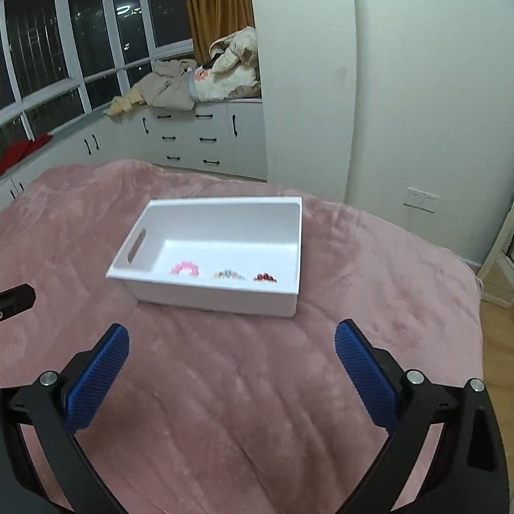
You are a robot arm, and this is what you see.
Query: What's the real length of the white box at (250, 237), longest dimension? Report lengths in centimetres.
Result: Around 31.9 centimetres, longest side.
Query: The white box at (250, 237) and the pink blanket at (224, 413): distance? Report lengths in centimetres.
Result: 31.0 centimetres
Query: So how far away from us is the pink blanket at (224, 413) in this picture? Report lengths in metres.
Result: Roughly 0.287 metres.
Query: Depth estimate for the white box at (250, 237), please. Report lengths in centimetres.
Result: Maybe 47.9 centimetres.
